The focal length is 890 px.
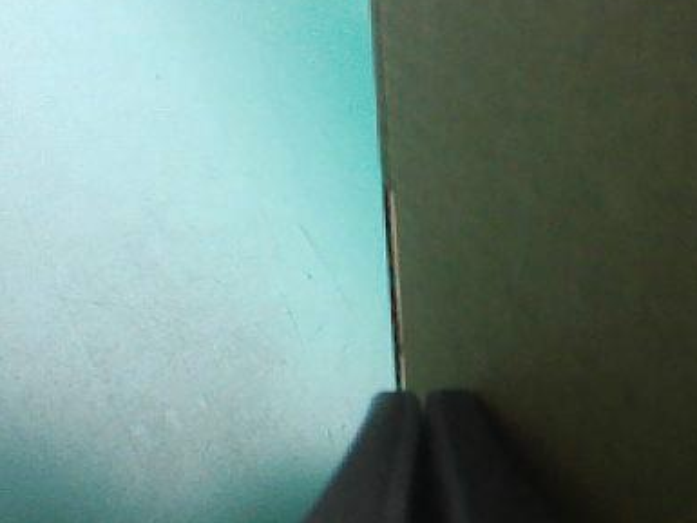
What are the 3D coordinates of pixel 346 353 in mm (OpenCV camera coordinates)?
(-1, 60, 587)

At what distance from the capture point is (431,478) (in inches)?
3.93

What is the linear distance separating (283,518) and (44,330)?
0.160 m

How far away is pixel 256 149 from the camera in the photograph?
2.068 feet

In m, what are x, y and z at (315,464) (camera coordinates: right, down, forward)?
(-0.018, 0.117, 0.528)

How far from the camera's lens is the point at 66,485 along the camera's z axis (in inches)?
17.03

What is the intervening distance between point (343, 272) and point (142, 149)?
15.7cm

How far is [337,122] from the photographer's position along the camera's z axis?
0.709 meters

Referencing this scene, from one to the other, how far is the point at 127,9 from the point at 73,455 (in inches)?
12.43

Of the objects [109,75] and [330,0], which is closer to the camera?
[109,75]

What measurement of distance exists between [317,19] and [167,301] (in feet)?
1.132

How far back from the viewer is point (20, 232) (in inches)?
18.97

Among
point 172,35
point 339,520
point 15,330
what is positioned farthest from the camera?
point 172,35

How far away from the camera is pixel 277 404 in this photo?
0.532 metres

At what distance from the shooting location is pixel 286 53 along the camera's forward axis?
710 mm

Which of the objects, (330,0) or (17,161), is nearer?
(17,161)

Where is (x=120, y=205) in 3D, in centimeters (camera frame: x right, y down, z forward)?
(-13.1, -3.3, 53.1)

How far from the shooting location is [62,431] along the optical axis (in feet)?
1.455

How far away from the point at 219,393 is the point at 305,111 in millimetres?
262

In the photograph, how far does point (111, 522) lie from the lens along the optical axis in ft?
1.435

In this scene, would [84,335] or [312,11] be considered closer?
[84,335]

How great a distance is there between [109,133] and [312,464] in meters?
0.232

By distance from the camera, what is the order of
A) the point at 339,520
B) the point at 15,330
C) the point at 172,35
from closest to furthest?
1. the point at 339,520
2. the point at 15,330
3. the point at 172,35
